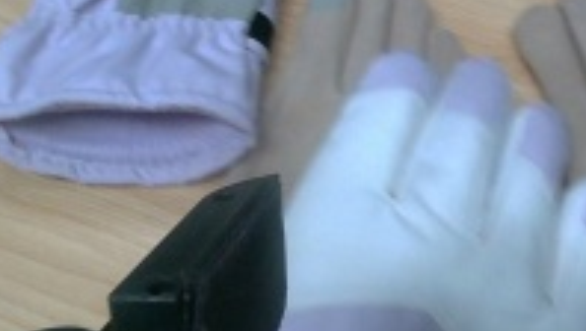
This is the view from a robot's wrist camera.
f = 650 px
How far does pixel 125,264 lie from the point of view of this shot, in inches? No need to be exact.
10
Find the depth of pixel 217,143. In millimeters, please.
259
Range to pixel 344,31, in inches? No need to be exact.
11
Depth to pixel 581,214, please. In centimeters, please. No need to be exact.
21
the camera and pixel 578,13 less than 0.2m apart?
no
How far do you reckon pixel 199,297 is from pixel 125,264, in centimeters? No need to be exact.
19
